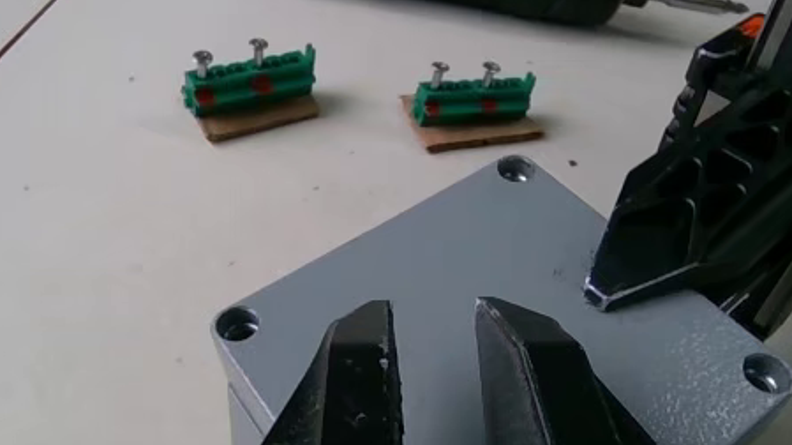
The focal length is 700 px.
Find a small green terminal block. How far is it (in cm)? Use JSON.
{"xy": [260, 82], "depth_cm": 24.0}
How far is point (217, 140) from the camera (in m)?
0.24
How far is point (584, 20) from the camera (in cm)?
31.5
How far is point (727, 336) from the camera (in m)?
0.12
